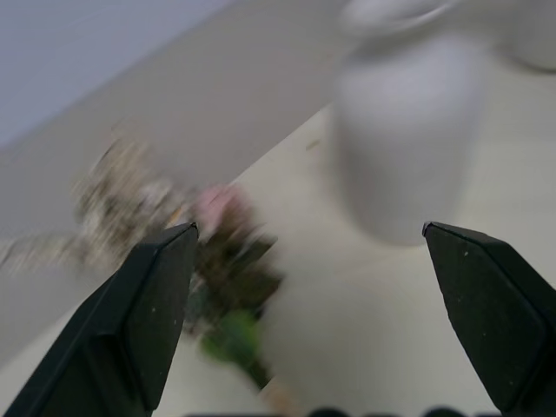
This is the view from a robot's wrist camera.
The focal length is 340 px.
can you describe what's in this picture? a blurry view between two dark gripper fingers shows a bunch of flowers lying on a pale surface near a whitish, vase-like container.
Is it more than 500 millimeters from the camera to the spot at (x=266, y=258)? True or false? False
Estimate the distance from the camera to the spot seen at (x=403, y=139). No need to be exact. Looks like 171 millimeters.
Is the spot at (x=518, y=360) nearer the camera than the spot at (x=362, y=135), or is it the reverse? the spot at (x=518, y=360)
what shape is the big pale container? it's roughly cylindrical, with a narrower neck near the top.
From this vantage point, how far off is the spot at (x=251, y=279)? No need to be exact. Approximately 223 millimeters.
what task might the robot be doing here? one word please grasping
